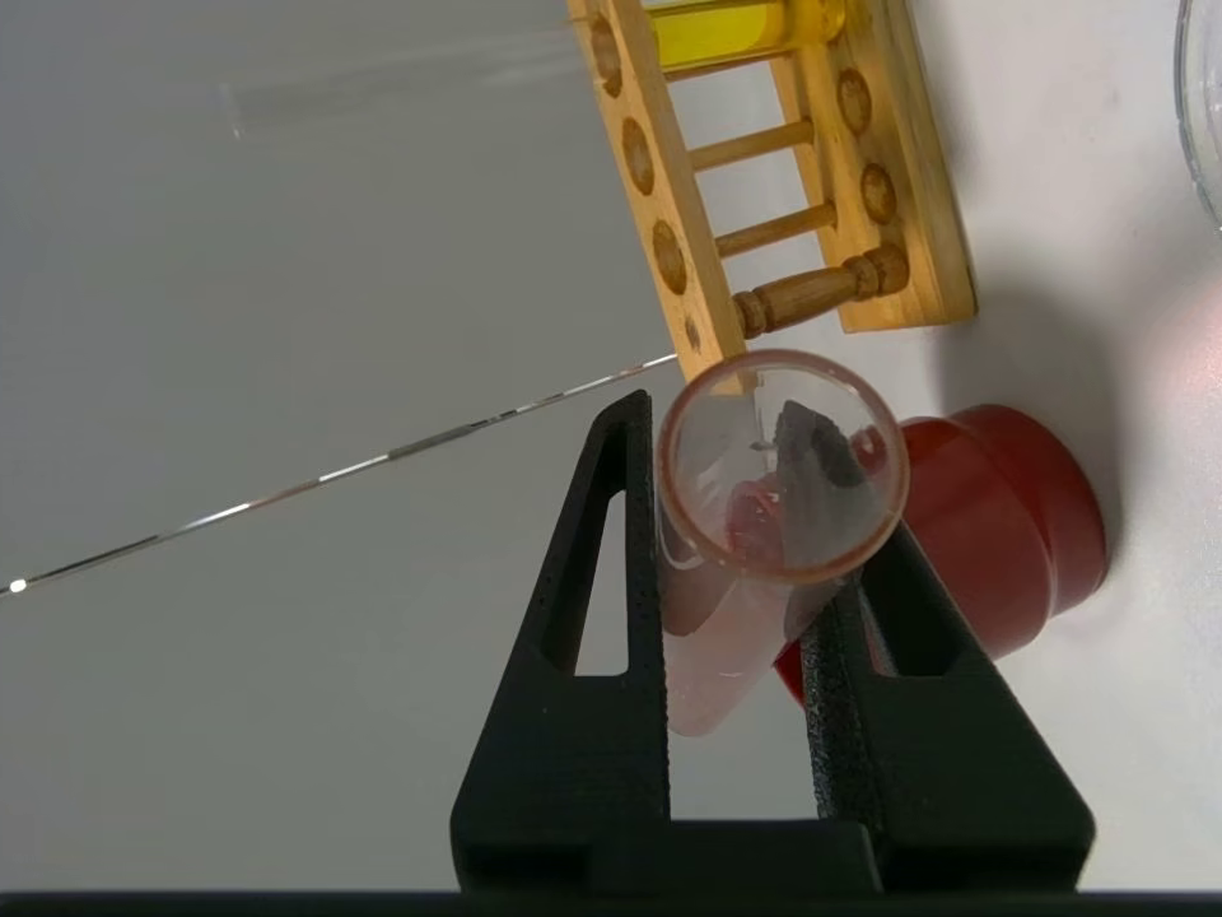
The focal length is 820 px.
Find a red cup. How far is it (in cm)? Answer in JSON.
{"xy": [1002, 513], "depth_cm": 22.8}
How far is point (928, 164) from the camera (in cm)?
24.6
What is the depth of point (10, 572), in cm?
38.5
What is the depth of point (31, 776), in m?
0.40
